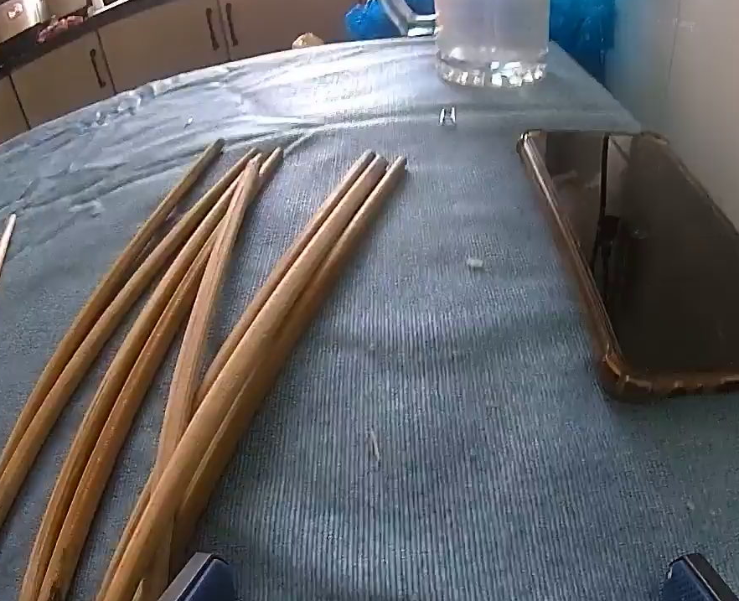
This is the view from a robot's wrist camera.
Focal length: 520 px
Measured from the camera, the spot at pixel (158, 66) is 127.9 centimetres away.
The real-world distance between the spot at pixel (305, 535) and the spot at pixel (196, 472) is approximately 3.3 centimetres.
Relative to the camera, the spot at pixel (102, 297) sits at a depth of 19.2 centimetres.
